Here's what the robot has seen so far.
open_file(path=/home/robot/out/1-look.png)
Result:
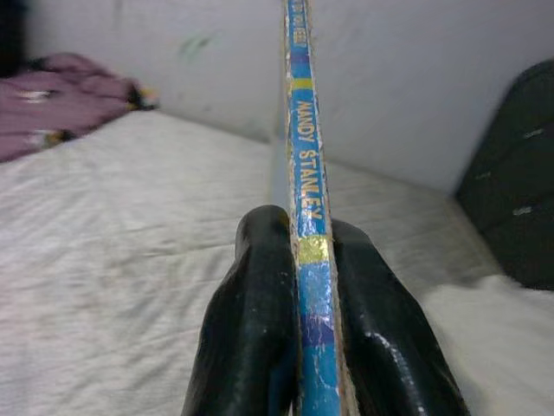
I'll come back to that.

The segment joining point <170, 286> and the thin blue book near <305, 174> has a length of 60 centimeters.
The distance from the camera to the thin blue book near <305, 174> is 9 centimeters.
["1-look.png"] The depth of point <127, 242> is 71 centimeters.
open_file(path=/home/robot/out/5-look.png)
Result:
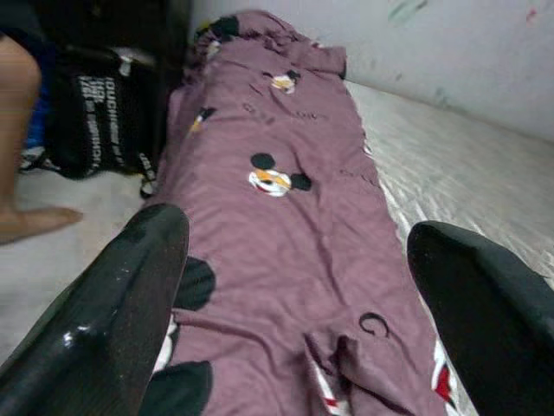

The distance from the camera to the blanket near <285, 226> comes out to 62 centimeters.
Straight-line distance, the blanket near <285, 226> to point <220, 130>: 31 centimeters.
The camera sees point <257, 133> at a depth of 82 centimeters.
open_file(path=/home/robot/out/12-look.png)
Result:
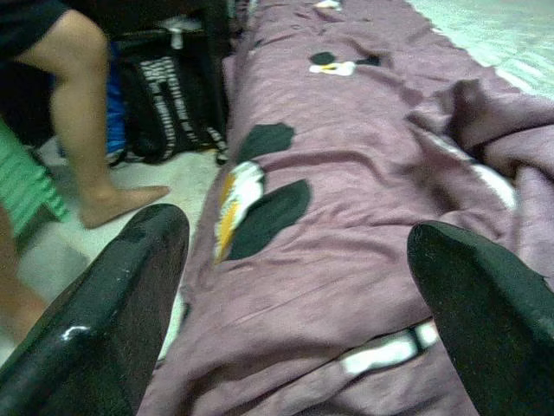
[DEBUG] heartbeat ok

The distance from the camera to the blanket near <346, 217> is 30 centimeters.
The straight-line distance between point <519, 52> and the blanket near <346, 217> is 74 centimeters.
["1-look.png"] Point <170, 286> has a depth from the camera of 64 centimeters.
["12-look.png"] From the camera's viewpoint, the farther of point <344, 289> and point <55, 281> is point <55, 281>.
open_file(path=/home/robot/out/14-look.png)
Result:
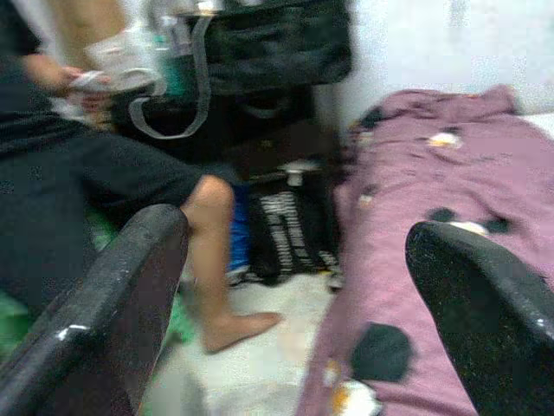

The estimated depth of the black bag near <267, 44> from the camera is 91 centimeters.
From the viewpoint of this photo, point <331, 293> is 115 centimeters away.
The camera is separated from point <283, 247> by 118 centimeters.
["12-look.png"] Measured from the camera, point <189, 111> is 113 centimeters away.
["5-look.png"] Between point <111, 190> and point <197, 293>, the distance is 80 centimeters.
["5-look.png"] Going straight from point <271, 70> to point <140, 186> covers 57 centimeters.
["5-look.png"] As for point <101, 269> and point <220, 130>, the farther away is point <220, 130>.
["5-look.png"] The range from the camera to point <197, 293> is 47 centimeters.
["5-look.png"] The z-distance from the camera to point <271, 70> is 105 centimeters.
